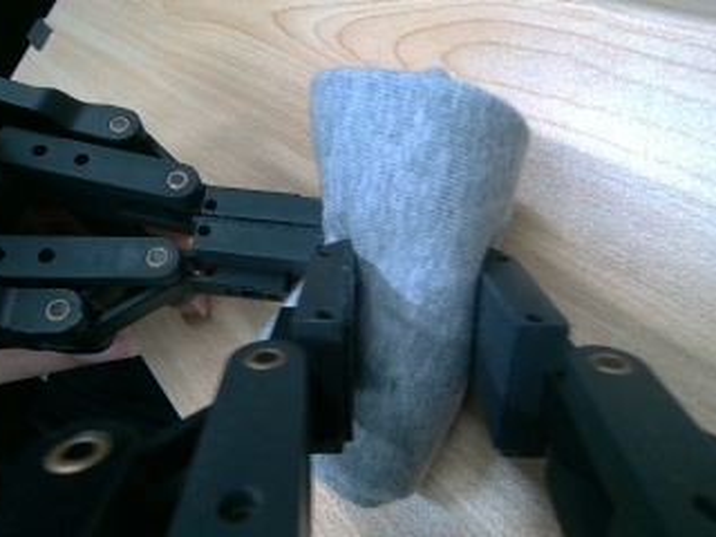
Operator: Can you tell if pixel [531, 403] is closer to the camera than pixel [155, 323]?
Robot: yes
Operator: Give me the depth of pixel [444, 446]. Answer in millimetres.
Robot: 106 mm
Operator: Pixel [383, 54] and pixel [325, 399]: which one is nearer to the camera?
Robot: pixel [325, 399]
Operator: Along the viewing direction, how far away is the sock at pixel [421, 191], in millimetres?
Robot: 75 mm
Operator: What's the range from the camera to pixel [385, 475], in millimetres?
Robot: 83 mm
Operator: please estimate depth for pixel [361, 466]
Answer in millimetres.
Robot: 84 mm
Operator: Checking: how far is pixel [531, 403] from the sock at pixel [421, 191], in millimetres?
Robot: 36 mm
